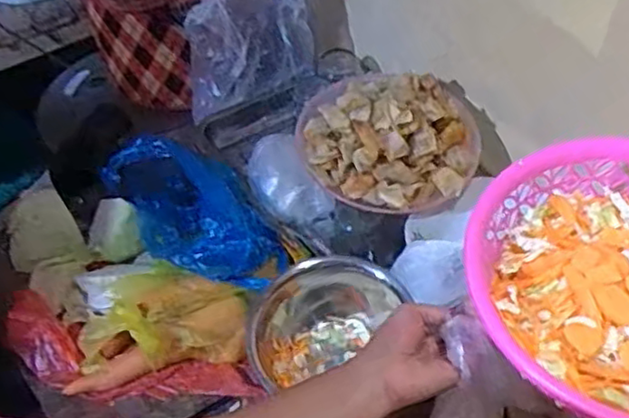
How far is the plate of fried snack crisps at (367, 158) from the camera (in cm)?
77.7
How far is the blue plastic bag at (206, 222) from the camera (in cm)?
81.5
